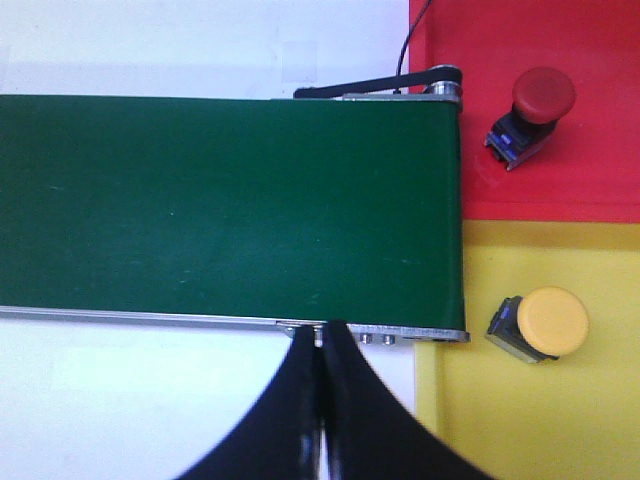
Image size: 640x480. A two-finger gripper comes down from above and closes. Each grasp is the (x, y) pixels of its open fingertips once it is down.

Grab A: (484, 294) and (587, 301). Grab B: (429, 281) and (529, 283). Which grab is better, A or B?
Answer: A

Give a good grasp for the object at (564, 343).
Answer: [[514, 279], [558, 375]]

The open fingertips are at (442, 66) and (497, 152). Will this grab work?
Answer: No

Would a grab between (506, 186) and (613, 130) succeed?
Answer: No

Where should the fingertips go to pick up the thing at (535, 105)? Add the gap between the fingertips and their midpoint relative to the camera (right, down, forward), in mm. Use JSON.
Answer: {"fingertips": [[489, 95], [570, 136]], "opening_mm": 60, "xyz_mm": [146, -77, 340]}

